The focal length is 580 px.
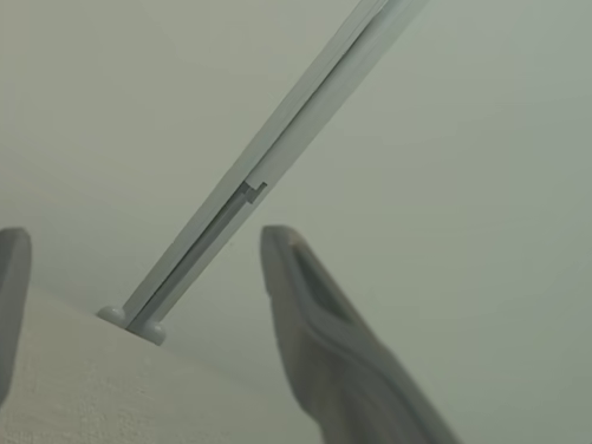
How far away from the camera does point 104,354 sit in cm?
42.5

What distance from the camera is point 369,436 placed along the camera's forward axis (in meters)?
0.07

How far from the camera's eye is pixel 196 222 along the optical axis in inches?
30.69

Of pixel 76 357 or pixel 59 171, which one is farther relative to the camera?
pixel 59 171

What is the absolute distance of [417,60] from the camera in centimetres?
79.0

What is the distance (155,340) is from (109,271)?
0.478 ft

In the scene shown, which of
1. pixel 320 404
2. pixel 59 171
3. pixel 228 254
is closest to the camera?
pixel 320 404

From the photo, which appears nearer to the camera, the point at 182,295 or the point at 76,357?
the point at 76,357

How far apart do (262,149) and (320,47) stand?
5.67 inches

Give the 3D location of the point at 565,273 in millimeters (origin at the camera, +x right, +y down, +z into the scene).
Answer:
(430, 83, 1074)

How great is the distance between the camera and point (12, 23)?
56.6cm

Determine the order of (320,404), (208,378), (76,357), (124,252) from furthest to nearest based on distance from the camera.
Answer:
(124,252)
(208,378)
(76,357)
(320,404)

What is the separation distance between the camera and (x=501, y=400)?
46.41 inches

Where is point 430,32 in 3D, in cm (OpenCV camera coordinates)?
(16.5, -23.8, 77.7)

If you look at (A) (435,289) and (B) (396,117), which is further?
(A) (435,289)

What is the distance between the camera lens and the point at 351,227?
878mm

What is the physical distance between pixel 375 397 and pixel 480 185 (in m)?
0.89

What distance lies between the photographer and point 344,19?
72.5 centimetres

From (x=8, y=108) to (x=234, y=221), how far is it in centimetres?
33.7

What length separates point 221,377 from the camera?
54.4cm

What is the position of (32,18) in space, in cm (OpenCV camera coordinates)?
(-27.7, -22.0, 57.3)

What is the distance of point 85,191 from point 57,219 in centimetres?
5.2

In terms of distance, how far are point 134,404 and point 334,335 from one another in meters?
0.35
